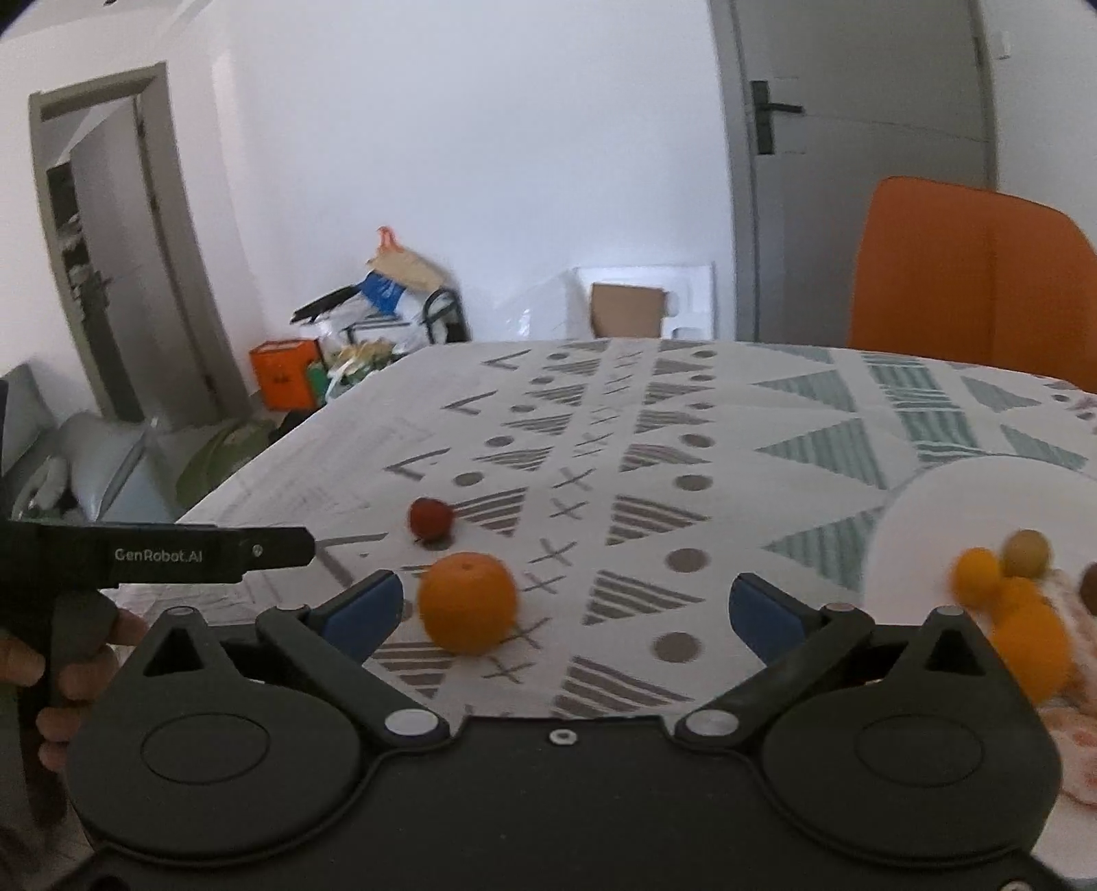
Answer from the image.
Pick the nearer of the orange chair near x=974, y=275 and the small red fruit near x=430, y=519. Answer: small red fruit
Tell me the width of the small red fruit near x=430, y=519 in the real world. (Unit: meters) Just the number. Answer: 0.024
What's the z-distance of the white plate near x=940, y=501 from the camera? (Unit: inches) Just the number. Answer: 6.9
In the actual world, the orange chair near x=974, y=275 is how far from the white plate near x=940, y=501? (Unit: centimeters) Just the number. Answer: 54.3
